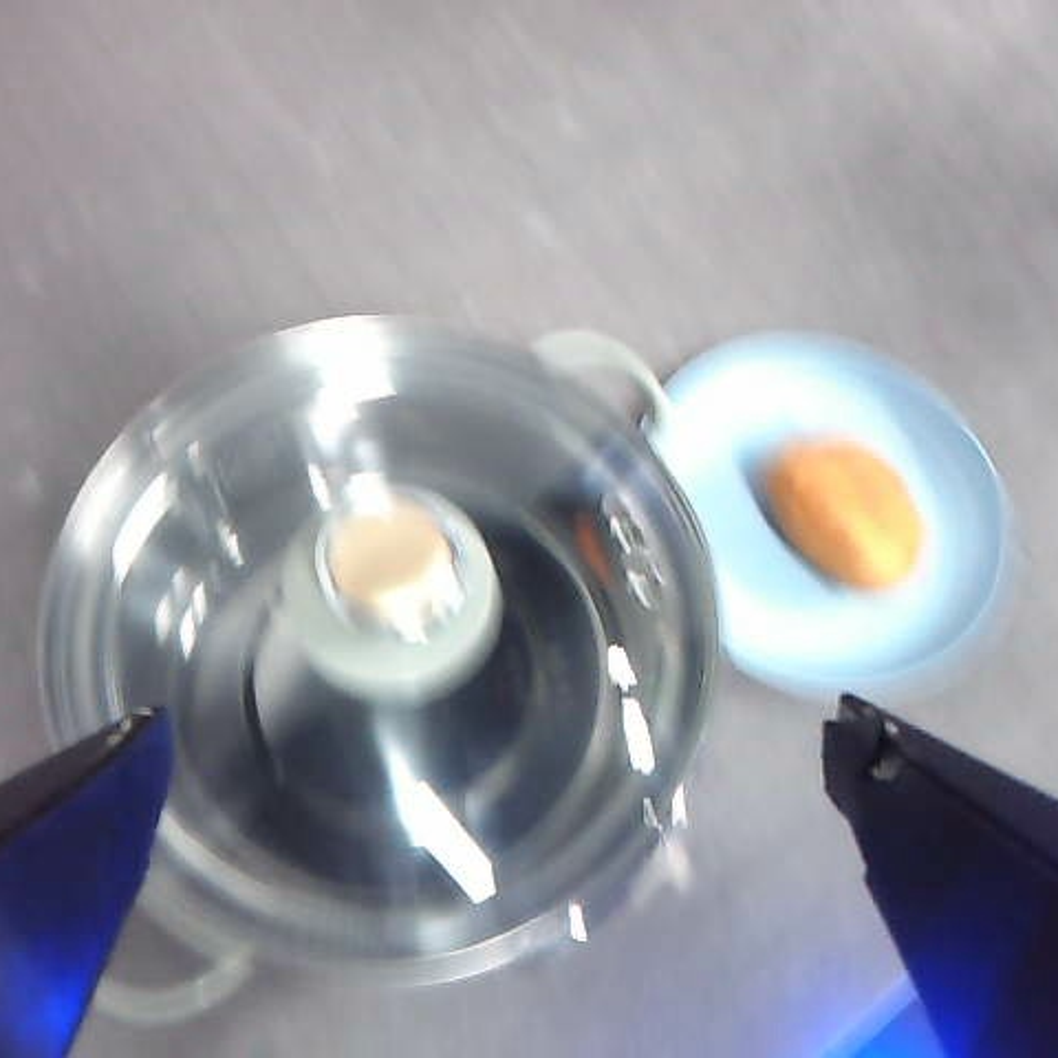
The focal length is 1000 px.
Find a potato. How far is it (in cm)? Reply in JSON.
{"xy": [840, 508], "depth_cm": 49.7}
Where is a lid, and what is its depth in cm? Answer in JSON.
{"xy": [373, 642], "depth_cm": 31.7}
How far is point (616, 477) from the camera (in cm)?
40.4
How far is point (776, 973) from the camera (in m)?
0.068
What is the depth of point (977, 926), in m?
0.087
